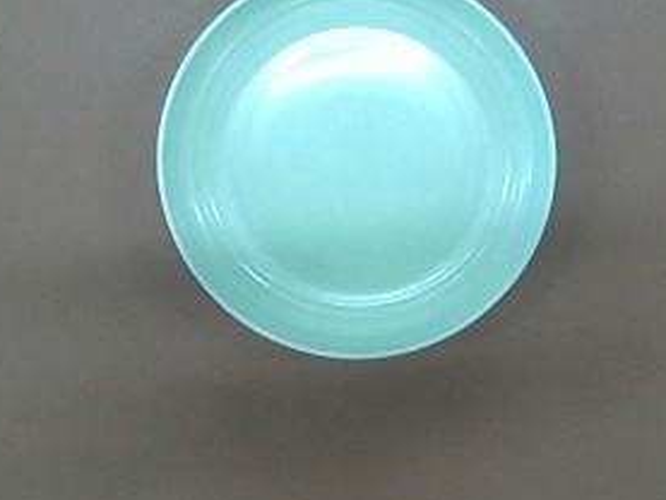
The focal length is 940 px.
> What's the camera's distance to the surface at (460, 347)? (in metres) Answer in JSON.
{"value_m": 0.502}
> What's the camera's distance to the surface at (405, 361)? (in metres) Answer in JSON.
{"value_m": 0.504}
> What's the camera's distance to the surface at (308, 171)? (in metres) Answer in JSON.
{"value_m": 0.482}
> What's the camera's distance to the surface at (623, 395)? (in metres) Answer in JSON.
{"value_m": 0.504}
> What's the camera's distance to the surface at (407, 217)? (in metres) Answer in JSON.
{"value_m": 0.486}
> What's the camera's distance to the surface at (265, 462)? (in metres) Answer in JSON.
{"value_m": 0.515}
